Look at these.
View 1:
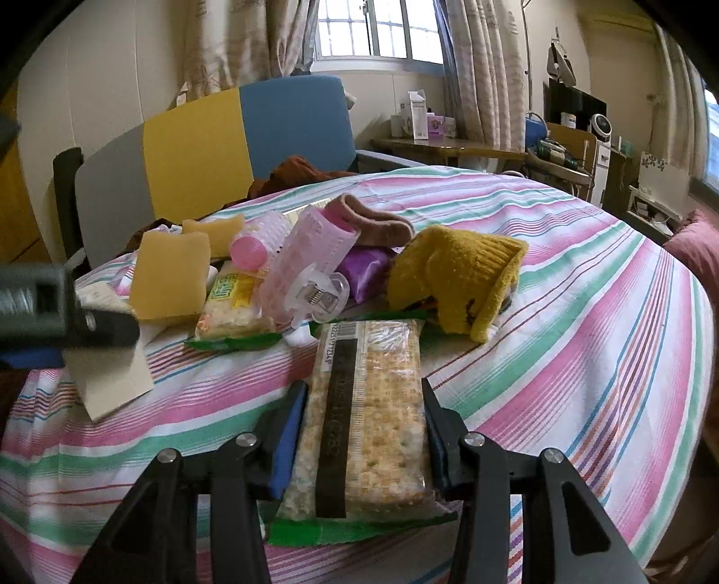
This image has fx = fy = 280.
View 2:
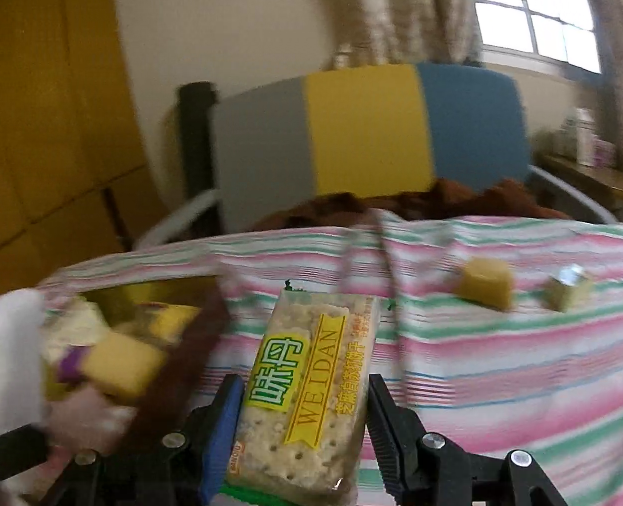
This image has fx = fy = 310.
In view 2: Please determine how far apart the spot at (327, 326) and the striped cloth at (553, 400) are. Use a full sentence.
The straight-line distance between the spot at (327, 326) and the striped cloth at (553, 400) is 19.7 centimeters.
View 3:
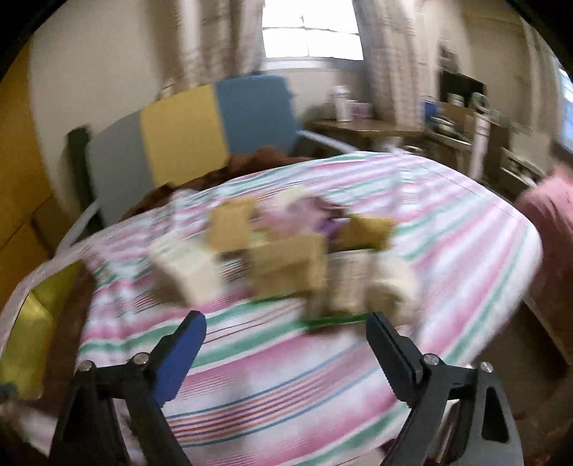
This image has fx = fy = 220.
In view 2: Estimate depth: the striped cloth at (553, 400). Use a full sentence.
The distance between the lens and the striped cloth at (553, 400) is 15.8 centimeters.
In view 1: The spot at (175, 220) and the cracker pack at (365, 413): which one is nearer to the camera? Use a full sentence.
When the spot at (175, 220) and the cracker pack at (365, 413) are compared by distance to the camera, the closer is the cracker pack at (365, 413).
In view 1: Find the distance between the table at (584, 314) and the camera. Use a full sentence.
The estimated depth of the table at (584, 314) from the camera is 14.6 centimeters.
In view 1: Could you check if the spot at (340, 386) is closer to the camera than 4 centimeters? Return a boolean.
false
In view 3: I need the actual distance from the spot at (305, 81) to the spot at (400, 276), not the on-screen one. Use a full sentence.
The spot at (305, 81) and the spot at (400, 276) sit about 144.1 centimeters from each other.
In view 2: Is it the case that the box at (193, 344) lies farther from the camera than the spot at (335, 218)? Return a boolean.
false
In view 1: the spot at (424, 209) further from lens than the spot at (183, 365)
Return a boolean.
true
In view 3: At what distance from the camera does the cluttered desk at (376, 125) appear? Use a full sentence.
The cluttered desk at (376, 125) is at a depth of 99.2 centimeters.
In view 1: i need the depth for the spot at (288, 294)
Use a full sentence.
The image puts the spot at (288, 294) at a depth of 13.5 centimeters.
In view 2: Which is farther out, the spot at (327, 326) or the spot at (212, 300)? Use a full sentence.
Between the spot at (327, 326) and the spot at (212, 300), the greater distance from the camera belongs to the spot at (212, 300).
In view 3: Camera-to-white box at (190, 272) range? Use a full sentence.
The white box at (190, 272) sits 21.1 centimeters from the camera.
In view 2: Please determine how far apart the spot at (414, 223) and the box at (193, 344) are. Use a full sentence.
Taking depth into account, the spot at (414, 223) and the box at (193, 344) are 37.0 centimeters apart.
